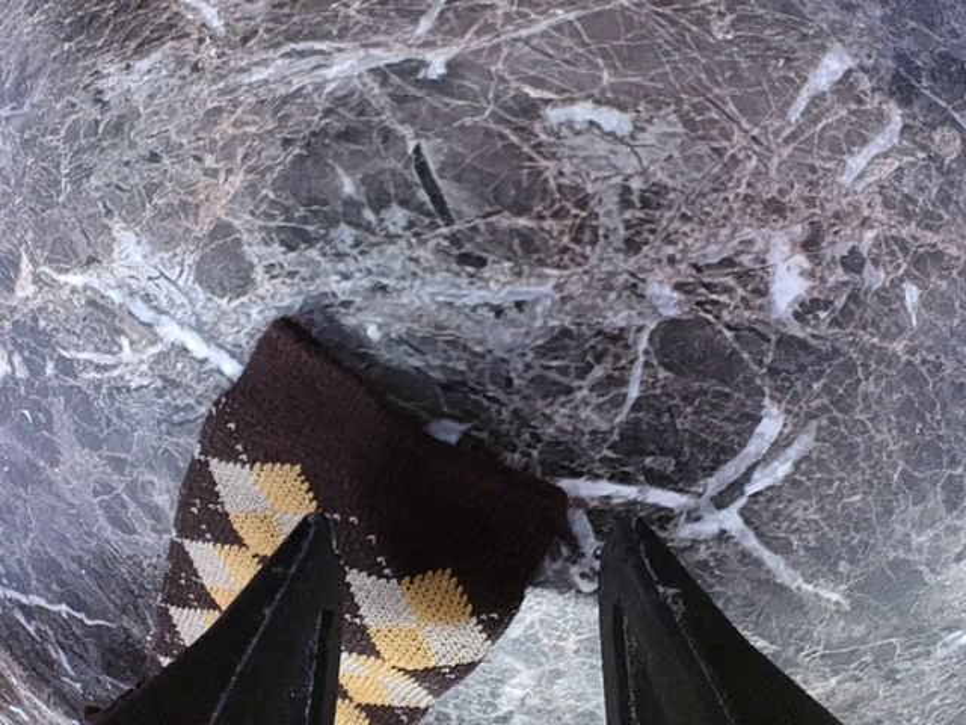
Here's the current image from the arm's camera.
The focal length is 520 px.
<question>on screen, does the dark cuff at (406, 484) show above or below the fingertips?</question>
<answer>Above.</answer>
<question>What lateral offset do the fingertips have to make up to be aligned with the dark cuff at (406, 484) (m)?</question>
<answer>left: 0.013</answer>
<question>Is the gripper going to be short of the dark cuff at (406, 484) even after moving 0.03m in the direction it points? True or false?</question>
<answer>False.</answer>
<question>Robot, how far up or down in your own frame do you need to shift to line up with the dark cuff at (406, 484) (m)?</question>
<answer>up: 0.024</answer>
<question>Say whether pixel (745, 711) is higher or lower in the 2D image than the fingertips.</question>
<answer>Lower.</answer>
